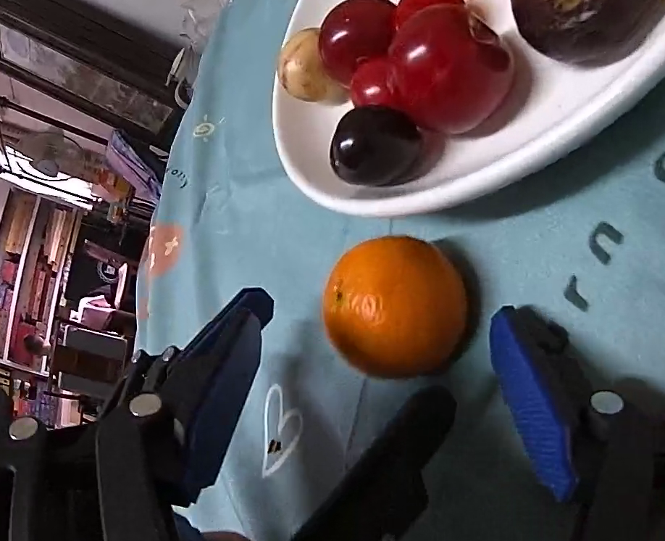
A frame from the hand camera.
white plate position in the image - (552, 104)
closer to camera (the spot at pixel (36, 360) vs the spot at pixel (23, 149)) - The spot at pixel (23, 149)
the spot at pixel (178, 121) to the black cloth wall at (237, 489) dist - Black cloth wall not visible
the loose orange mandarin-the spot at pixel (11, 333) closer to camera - The loose orange mandarin
